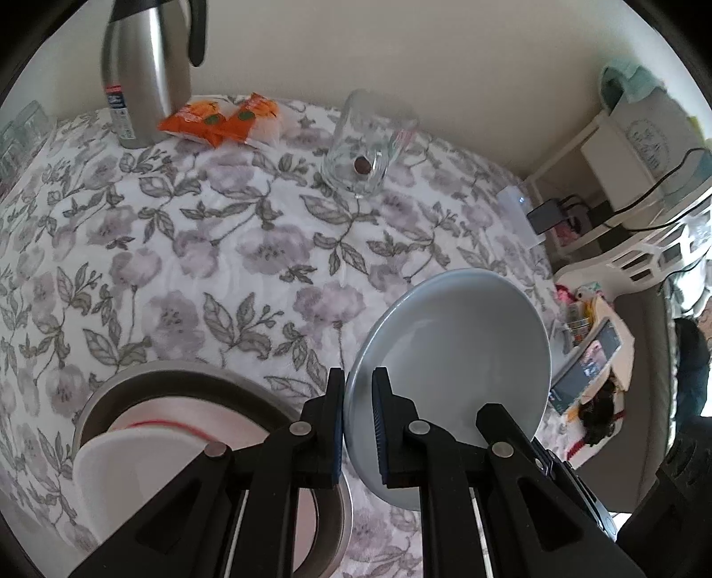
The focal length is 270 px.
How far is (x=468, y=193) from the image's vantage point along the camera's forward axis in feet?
1.319

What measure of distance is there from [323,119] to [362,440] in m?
0.421

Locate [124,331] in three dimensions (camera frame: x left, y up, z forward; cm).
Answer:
(22.5, -3.7, 19.3)

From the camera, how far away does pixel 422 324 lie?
0.130 meters

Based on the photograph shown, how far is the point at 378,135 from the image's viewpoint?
0.237 m

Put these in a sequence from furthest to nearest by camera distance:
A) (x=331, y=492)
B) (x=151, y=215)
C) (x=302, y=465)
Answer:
1. (x=151, y=215)
2. (x=331, y=492)
3. (x=302, y=465)

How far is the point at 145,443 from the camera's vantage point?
13.6cm

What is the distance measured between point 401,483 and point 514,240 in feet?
1.489

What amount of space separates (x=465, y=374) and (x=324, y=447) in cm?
9.6

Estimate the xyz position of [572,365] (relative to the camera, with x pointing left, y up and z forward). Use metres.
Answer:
(-0.313, -0.105, 0.291)

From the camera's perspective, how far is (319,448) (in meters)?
0.069

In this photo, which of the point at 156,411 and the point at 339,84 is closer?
the point at 156,411

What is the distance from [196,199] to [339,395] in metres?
0.277

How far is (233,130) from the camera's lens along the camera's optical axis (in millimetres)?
274

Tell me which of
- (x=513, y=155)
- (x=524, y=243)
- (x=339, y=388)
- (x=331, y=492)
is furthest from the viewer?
(x=513, y=155)

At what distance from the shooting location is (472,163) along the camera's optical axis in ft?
1.461

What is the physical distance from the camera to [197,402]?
0.153 metres

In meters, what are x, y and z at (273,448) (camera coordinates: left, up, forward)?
(0.023, -0.043, 0.063)

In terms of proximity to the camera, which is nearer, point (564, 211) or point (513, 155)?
point (564, 211)

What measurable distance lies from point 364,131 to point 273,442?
0.264 metres

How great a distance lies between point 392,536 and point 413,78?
0.639 meters

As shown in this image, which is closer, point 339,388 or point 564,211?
point 339,388

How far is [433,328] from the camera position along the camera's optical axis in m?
0.131
